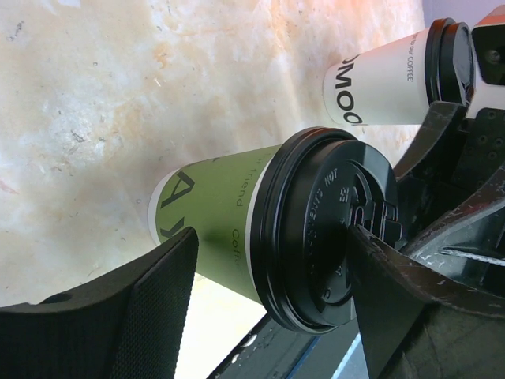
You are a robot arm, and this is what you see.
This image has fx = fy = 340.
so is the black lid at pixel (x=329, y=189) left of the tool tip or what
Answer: No.
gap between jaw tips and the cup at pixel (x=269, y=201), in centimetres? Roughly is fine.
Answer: 3 cm.
